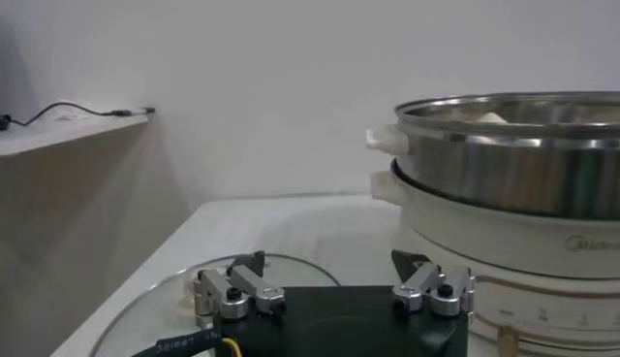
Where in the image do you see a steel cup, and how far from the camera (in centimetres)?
No steel cup visible.

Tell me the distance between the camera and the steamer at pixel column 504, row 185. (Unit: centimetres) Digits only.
25.6

